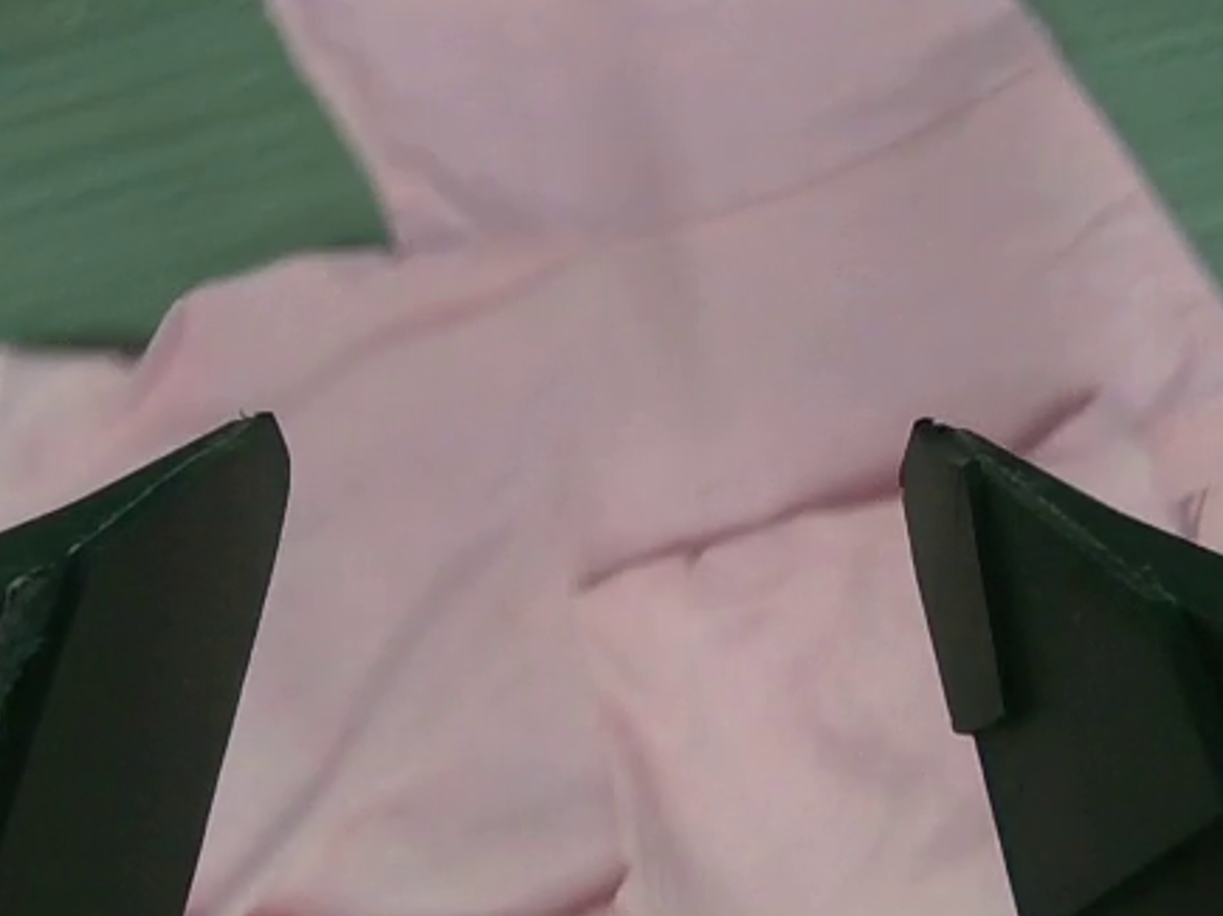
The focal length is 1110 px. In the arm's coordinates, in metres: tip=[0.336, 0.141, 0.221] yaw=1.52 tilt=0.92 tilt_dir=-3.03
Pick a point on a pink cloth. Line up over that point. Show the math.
Pink cloth: at (765, 187)
Spot straight below the gripper: (747, 397)
Gap right in the picture ≈ 0.006 m
Gap up in the picture ≈ 0.065 m
Picture right, in the arm's axes = (cos(yaw), sin(yaw)) = (cos(1.52), sin(1.52)) = (0.051, 0.999)
Picture up, in the arm's axes = (-sin(yaw), cos(yaw)) = (-0.999, 0.051)
Move = gap right · picture right + gap up · picture up = 0.006 · (0.051, 0.999) + 0.065 · (-0.999, 0.051) = (-0.065, 0.009) m
Target = tip + move = (0.336, 0.141) + (-0.065, 0.009) = (0.271, 0.150) m
Distance to move = √((-0.065)² + 0.009²) = 0.066 m
Lined up to begin with (within 0.02 m)? 0.066 ≥ 0.02, so no
